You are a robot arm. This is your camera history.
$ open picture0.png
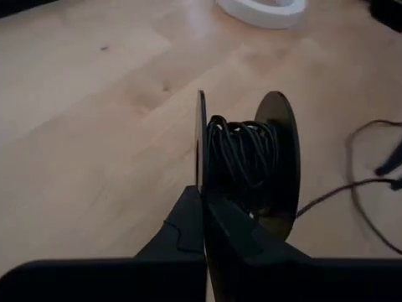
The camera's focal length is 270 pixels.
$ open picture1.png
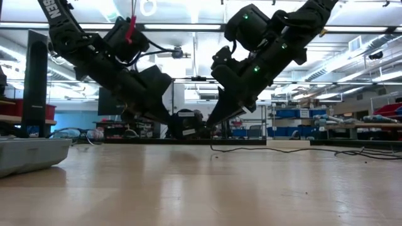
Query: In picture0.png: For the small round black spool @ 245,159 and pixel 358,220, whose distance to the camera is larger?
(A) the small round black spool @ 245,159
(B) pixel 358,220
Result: (B)
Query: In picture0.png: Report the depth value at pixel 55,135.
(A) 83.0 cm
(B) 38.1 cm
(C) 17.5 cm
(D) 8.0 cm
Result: (C)
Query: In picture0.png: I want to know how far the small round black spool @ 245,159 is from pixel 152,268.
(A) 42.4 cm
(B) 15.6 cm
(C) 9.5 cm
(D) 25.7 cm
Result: (C)
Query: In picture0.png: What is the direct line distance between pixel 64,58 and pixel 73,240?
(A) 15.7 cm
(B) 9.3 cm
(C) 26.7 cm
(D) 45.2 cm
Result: (A)
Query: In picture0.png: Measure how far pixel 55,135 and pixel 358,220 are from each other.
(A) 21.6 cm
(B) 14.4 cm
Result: (A)
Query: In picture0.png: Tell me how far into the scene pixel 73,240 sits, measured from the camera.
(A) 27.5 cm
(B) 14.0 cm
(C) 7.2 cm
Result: (B)
